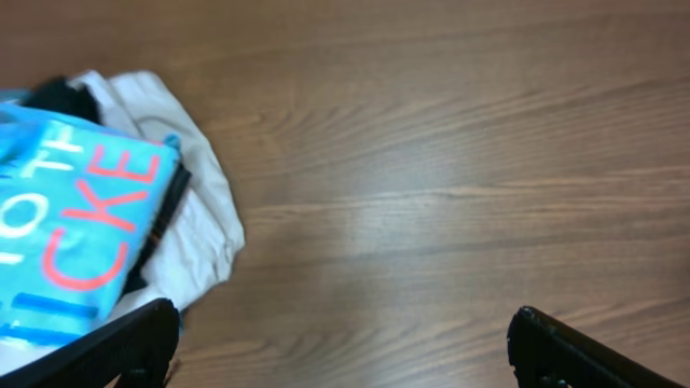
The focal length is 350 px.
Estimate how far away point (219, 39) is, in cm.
47.5
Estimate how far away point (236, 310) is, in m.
0.428
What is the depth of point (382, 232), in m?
0.441
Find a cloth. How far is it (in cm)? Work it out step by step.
Position in the image: (82, 192)
Edges: (47, 344), (91, 123)
Apparent size = sqrt((91 - 47)**2 + (344 - 123)**2) = 225 px
True size ~ 19.2 cm
Distance = focal length * true size / apparent size = 350 * 19.2 / 225 = 29.9 cm
